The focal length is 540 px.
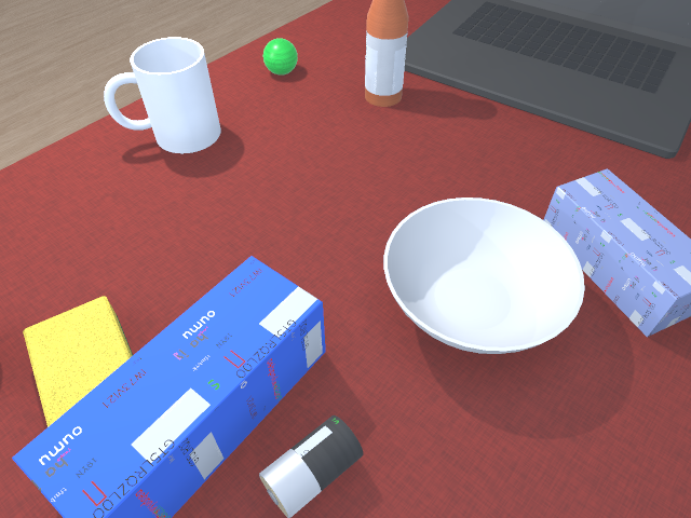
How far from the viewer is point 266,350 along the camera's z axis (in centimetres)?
34.9

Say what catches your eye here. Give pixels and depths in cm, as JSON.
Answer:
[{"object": "sponge", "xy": [75, 354], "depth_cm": 39.2}, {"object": "box", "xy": [179, 400], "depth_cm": 32.6}, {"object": "laptop", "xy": [569, 63], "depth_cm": 67.8}, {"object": "mug", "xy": [171, 94], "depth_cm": 53.0}]

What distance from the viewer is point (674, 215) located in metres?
0.52

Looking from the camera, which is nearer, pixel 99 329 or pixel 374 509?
pixel 374 509

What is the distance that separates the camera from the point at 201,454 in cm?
33.7

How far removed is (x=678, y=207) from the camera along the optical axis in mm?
529

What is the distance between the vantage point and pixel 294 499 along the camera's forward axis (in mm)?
329

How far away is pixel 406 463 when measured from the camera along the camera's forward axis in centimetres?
36.9

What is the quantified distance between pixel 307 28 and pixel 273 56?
0.14 m

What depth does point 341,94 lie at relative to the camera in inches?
25.88

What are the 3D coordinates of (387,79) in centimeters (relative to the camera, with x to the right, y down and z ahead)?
(4.7, -20.4, 61.3)

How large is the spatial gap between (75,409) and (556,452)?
1.032ft

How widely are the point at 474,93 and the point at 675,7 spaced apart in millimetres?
301

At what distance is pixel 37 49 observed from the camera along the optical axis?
221.7cm

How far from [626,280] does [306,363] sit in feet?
0.86

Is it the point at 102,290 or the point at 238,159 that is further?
the point at 238,159

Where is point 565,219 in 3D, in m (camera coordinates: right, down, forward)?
(0.194, -0.035, 0.477)

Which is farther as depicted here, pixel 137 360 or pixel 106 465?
pixel 137 360
